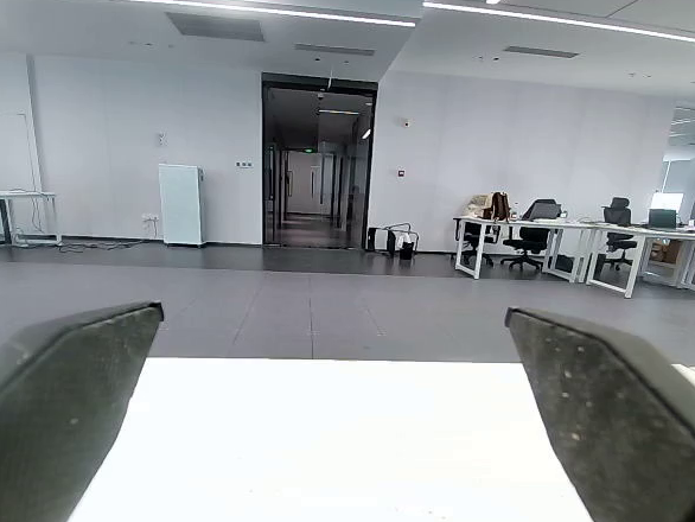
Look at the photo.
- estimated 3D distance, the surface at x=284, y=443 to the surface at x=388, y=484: 9 centimeters
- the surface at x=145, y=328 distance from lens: 9 centimeters
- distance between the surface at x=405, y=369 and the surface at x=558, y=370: 35 centimeters
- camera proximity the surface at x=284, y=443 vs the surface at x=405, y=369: the surface at x=284, y=443
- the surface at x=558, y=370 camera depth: 8 centimeters
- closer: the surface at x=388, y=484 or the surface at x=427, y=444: the surface at x=388, y=484
